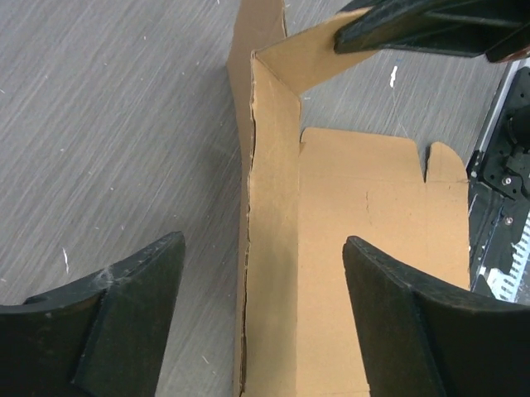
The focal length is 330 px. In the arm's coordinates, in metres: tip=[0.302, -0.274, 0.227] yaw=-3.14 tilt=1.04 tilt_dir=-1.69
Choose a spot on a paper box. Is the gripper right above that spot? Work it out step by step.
Paper box: pixel (325, 188)
Going straight down, the gripper lands at: (260, 236)
Offset right in the image ≈ 0.122 m
Offset up in the image ≈ 0.066 m
Image right, in the arm's axes = (cos(yaw), sin(yaw)) = (cos(-3.14), sin(-3.14)) = (-1.000, -0.002)
Image up, in the arm's axes = (-sin(yaw), cos(yaw)) = (0.002, -1.000)
Move = offset right · image right + offset up · image up = 0.122 · (-1.000, -0.002) + 0.066 · (0.002, -1.000) = (-0.122, -0.066) m
Target = tip + move = (0.302, -0.274) + (-0.122, -0.066) = (0.180, -0.340) m
Distance to move = √((-0.122)² + (-0.066)²) = 0.139 m
Lined up (within 0.02 m)? 0.139 ≥ 0.02, so no
